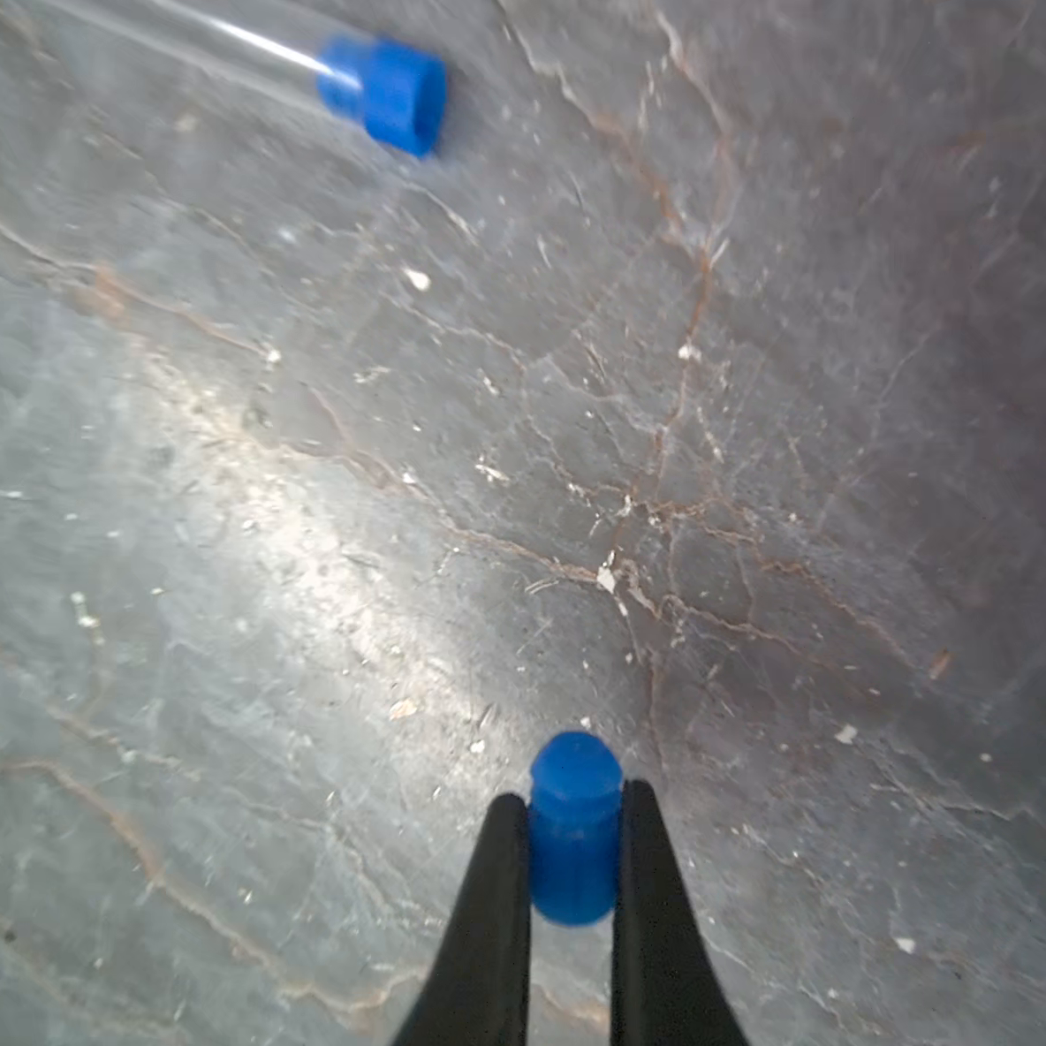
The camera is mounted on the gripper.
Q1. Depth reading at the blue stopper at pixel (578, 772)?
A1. 0.09 m

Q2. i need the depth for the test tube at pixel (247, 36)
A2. 0.12 m

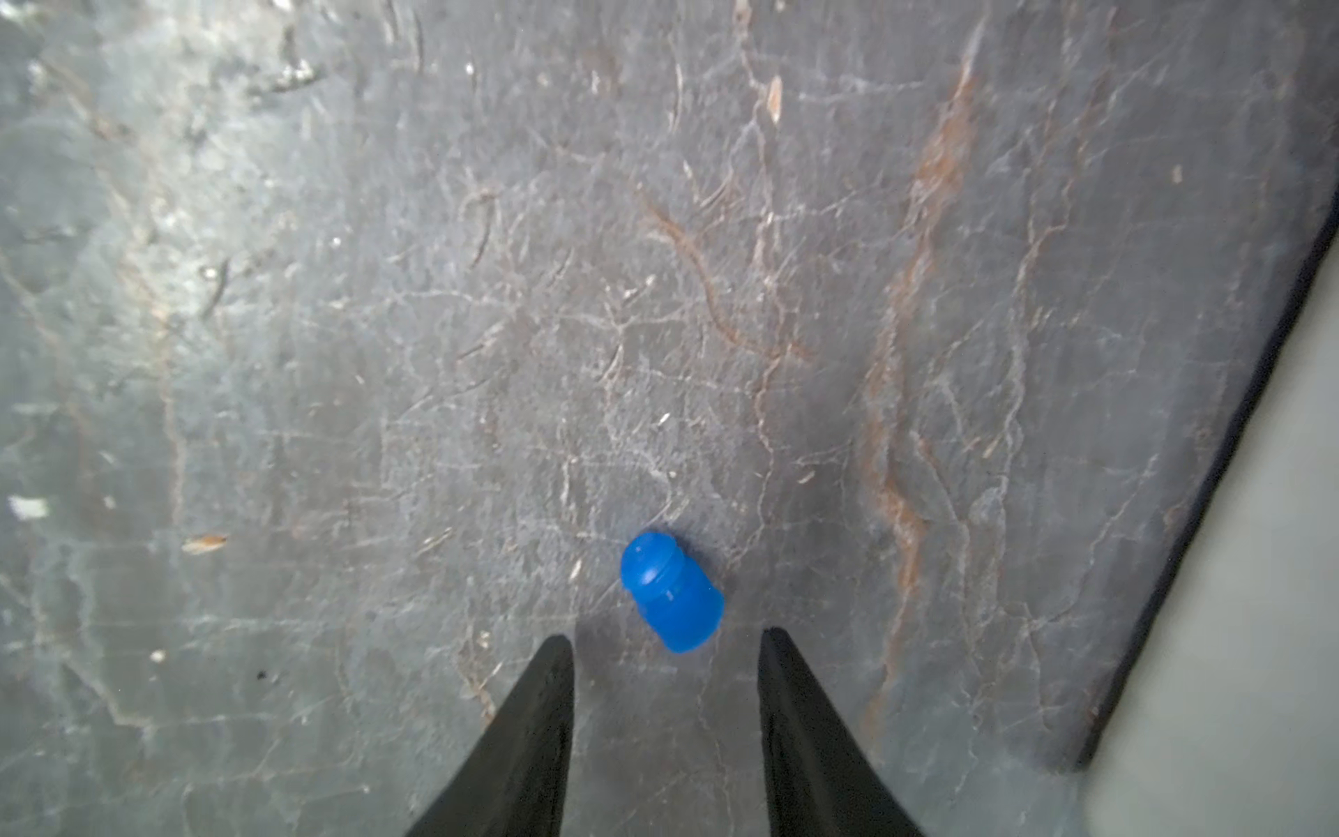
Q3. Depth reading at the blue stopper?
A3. 0.10 m

